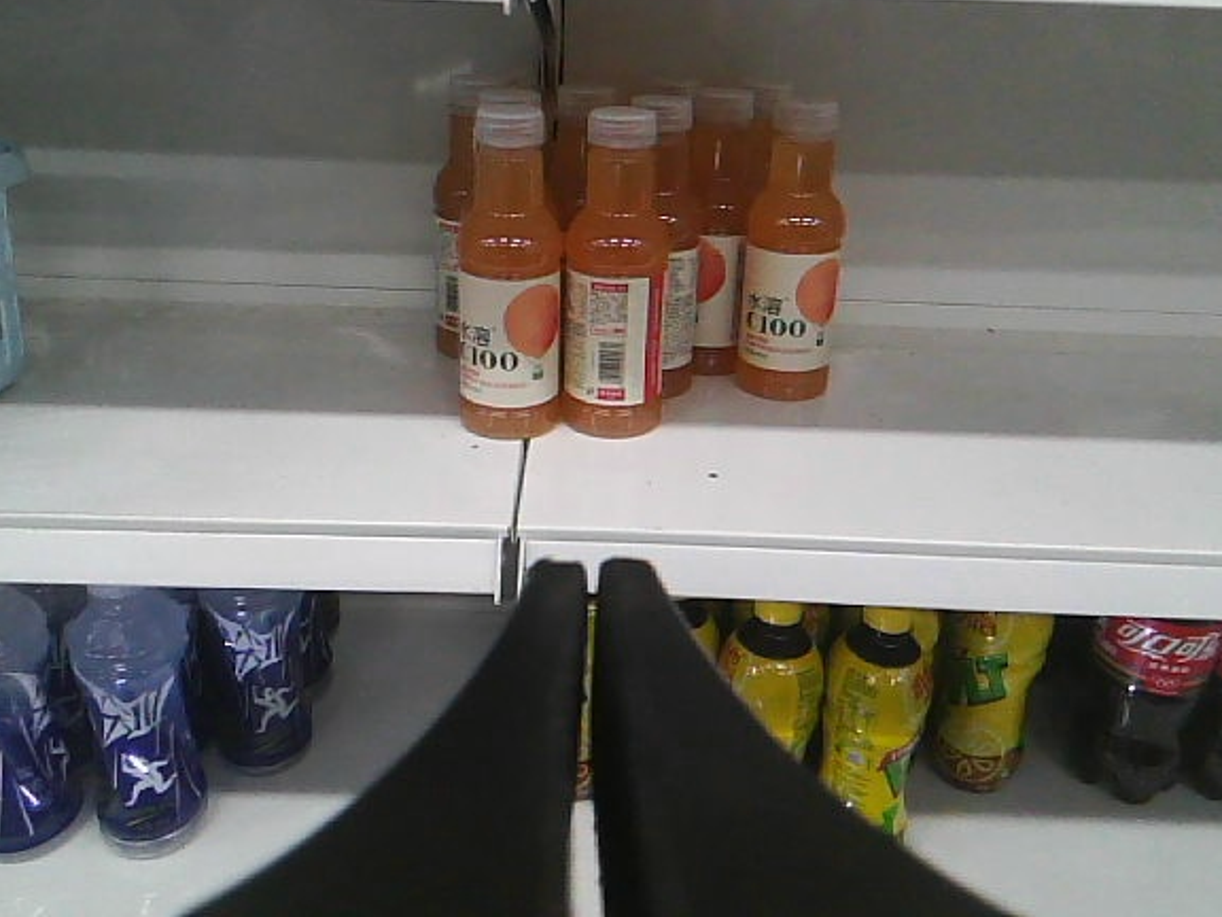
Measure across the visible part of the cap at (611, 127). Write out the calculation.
True span ≈ 3.7 cm
Edges: (588, 127), (654, 127)
Apparent span = 654 − 588 = 66 px
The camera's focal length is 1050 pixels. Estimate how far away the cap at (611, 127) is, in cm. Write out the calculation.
Distance from the camera = focal length × true span / apparent span = 1050 × 3.7 / 66 = 58.9 cm
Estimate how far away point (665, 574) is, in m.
0.55
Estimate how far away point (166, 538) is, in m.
0.54
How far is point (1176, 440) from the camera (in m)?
0.68
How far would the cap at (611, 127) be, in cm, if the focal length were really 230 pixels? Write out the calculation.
Distance from the camera = focal length × true span / apparent span = 230 × 3.7 / 66 = 12.9 cm
